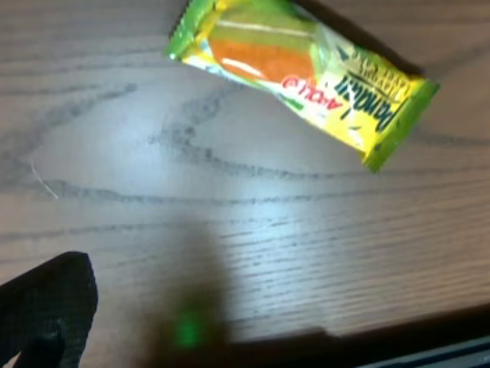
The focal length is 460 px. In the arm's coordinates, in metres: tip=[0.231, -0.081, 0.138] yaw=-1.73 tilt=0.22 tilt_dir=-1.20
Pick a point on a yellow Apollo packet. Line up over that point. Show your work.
Yellow Apollo packet: at (248, 35)
Where the gripper would land: (243, 85)
Error right in the picture ≈ 0.001 m
Error up in the picture ≈ 0.029 m
Picture right, in the arm's axes = (cos(yaw), sin(yaw)) = (cos(-1.73), sin(-1.73)) = (-0.159, -0.987)
Picture up, in the arm's axes = (-sin(yaw), cos(yaw)) = (0.987, -0.159)
Move = error right · picture right + error up · picture up = 0.001 · (-0.159, -0.987) + 0.029 · (0.987, -0.159) = (0.028, -0.006) m
New position = tip + move = (0.231, -0.081) + (0.028, -0.006) = (0.259, -0.087) m
Length of the move = √(0.028² + (-0.006)²) = 0.029 m
Lined up to begin with (within 0.02 m)? 0.029 ≥ 0.02, so no
